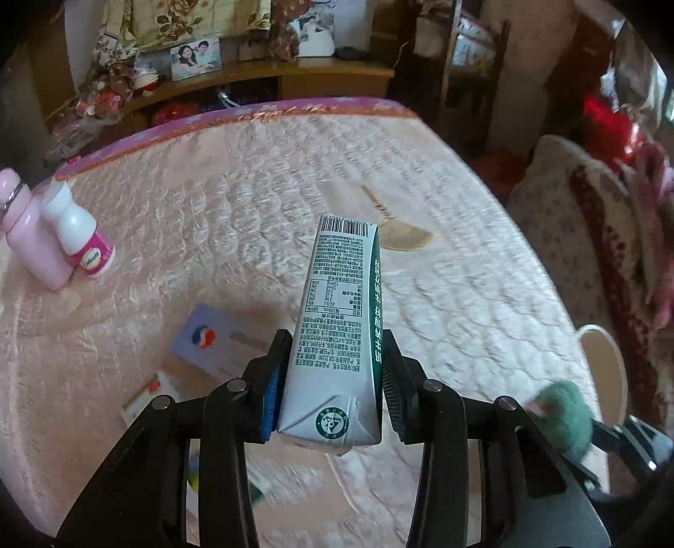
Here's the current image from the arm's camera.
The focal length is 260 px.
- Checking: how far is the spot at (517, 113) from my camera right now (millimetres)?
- 945 millimetres
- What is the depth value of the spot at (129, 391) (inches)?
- 5.6 inches
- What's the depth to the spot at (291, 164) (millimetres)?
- 304 millimetres
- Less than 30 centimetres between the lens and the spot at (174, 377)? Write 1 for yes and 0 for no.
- 1
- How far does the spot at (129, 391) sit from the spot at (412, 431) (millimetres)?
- 204 millimetres
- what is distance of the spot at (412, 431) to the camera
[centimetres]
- 6.5 centimetres
